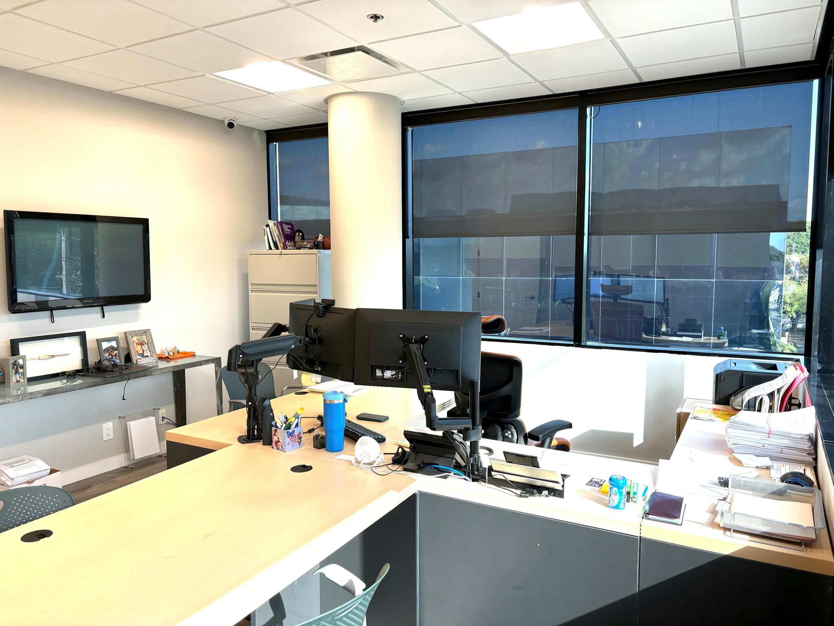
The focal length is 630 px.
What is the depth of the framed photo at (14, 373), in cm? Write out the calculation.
Opposite edges: (14, 356), (14, 387)
True size ≈ 19.1 cm
Size in the image = 387 - 356 = 31 px
Depth = focal length * true size / size in the image = 630 * 19.1 / 31 = 388.2 cm
